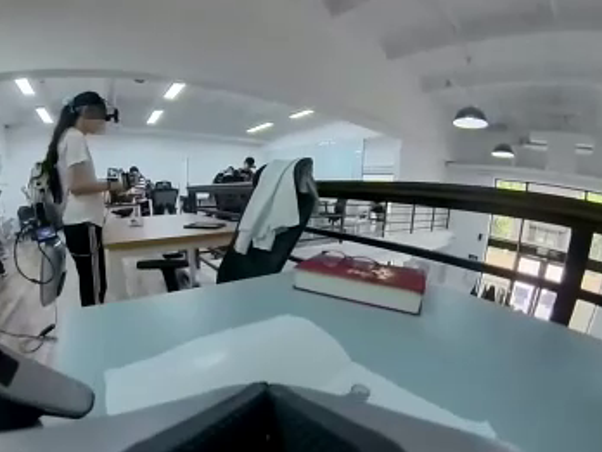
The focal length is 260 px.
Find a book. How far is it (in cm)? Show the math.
Pixel: (365, 281)
Edge pixels: (296, 266), (423, 293)
Apparent size = √((423 - 296)² + (293 - 266)²) = 130 px
Real size ≈ 27.0 cm
Distance = focal length · real size / apparent size = 260 · 27.0 / 130 = 54.0 cm
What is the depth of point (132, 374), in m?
0.28
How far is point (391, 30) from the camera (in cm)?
301.5
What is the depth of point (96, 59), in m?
1.75
